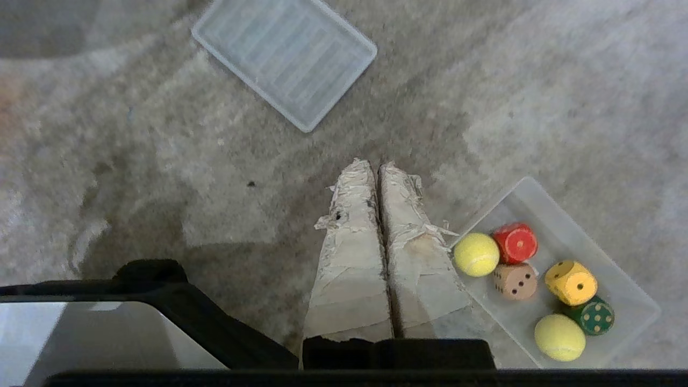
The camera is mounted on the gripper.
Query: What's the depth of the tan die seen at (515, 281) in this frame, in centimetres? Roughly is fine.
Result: The tan die seen at (515, 281) sits about 50 cm away.
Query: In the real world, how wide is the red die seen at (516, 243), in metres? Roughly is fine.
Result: That'd be about 0.05 m.
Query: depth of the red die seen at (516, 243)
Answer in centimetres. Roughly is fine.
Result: 50 cm from the camera.
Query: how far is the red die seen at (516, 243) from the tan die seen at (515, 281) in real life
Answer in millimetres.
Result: That's roughly 57 mm.
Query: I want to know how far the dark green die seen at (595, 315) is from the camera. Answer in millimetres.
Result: The dark green die seen at (595, 315) sits about 489 mm away.
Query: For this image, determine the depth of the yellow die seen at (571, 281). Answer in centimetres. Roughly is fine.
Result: Close to 49 cm.
